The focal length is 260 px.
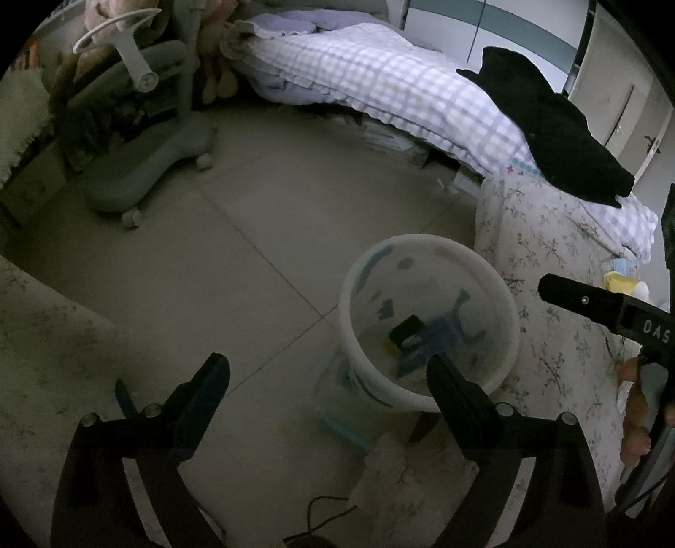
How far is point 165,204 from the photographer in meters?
0.648

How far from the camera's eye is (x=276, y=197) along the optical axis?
0.693m

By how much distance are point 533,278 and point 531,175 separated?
0.287 meters

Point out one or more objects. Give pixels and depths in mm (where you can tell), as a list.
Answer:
- checked quilt (379, 80): 526 mm
- dark-and-yellow sponge (407, 331): 375 mm
- black garment (548, 126)
- white round bin (498, 303): 235 mm

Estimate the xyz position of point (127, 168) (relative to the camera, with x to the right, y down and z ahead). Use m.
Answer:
(-0.647, -0.366, 0.571)

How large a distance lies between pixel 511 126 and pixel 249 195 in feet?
2.317

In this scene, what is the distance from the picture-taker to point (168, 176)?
71.5 cm

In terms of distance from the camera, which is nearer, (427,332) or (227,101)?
(427,332)

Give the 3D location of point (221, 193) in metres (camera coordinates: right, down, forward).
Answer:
(-0.323, -0.266, 0.684)

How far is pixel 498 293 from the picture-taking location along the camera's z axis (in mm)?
233

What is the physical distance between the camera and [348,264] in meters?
0.599

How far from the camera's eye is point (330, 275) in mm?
578

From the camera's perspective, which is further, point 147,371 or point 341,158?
point 341,158

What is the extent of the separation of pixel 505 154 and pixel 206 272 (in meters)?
0.728

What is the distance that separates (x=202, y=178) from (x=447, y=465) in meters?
0.917

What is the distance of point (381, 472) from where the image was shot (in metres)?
0.258

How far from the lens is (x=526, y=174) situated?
369mm

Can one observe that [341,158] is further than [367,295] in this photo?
Yes
